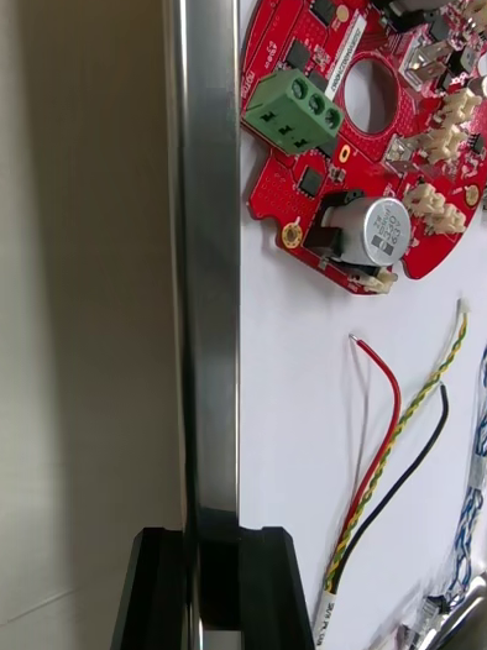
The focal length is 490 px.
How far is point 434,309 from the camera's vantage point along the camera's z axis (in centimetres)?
21.0

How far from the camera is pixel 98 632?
0.485 ft

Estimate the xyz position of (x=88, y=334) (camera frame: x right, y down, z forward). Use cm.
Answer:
(-3.9, 0.2, 12.0)

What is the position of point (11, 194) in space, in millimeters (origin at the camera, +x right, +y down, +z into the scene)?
(-50, -28, 100)

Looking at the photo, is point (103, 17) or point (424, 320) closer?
point (103, 17)

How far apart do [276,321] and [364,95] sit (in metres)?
0.077

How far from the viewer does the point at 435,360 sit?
8.71 inches

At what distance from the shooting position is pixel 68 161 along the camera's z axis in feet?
0.346

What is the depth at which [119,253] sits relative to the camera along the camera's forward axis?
119mm

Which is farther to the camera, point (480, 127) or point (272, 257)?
point (480, 127)

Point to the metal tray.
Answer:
[208,220]

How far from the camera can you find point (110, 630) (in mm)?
151

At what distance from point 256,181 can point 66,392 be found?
7.7 centimetres

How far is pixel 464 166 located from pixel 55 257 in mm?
145

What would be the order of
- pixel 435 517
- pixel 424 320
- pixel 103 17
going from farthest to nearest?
1. pixel 435 517
2. pixel 424 320
3. pixel 103 17

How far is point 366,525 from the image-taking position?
222mm

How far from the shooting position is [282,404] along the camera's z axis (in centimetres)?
17.1

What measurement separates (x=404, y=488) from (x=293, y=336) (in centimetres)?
11.5
